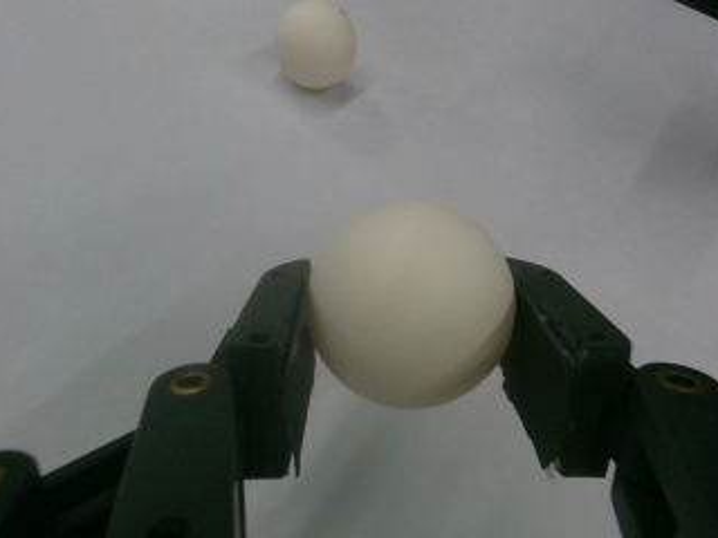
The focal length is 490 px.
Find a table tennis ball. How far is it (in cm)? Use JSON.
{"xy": [409, 279], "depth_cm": 7.1}
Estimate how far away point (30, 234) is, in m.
0.17
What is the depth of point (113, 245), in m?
0.17
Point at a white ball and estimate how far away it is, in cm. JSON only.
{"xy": [317, 32], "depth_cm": 21.6}
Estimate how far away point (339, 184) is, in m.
0.21
